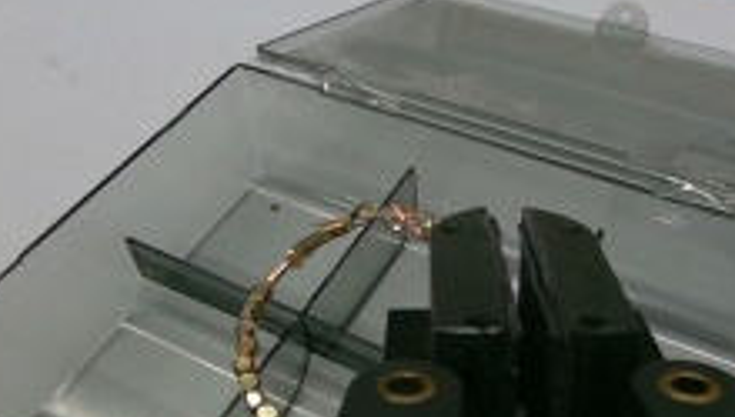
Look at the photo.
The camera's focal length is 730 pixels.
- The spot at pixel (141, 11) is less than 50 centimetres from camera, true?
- yep
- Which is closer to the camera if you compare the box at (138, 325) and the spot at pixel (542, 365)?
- The spot at pixel (542, 365), I think.
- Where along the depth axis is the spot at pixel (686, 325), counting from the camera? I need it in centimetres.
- Somewhere near 19.2 centimetres.
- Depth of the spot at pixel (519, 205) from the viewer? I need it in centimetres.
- About 20.3 centimetres.
